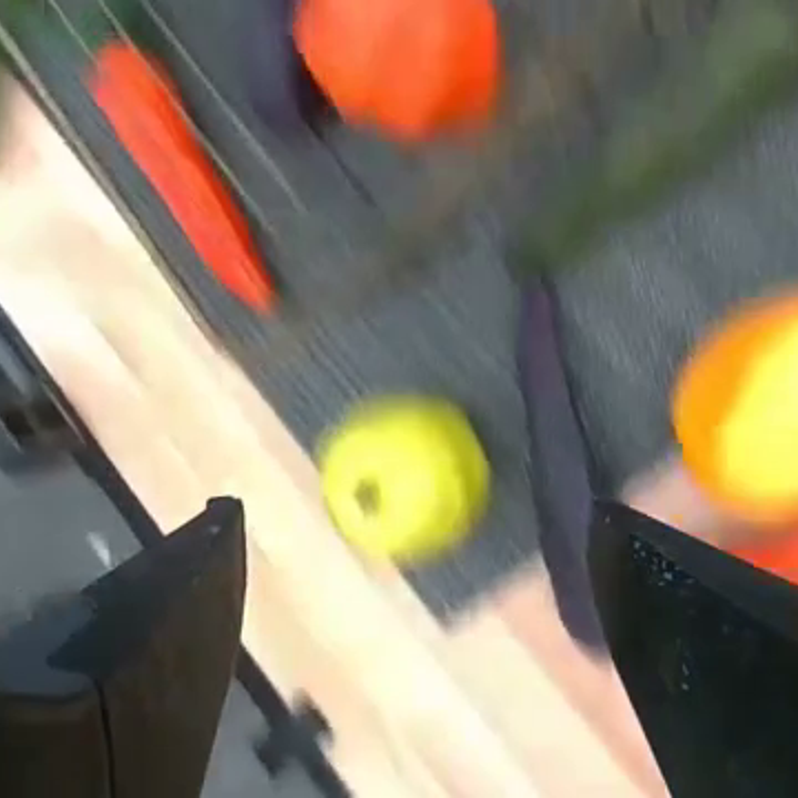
Versus the red pepper @ (134, 91), is the green apple @ (404, 475) further right or further left in the image? right
Which horizontal direction in the frame leads the orange-yellow fruit @ (774, 389) to the red pepper @ (134, 91)? left
With the red pepper @ (134, 91) as the destination, does the orange-yellow fruit @ (774, 389) travel closer to the camera or farther from the camera? farther
Determine whether the orange-yellow fruit @ (774, 389) is down or up from the red pepper @ (134, 91) in the image. down
If the green apple @ (404, 475) were slid to the red pepper @ (134, 91), which way would it move in the image, down or up? up
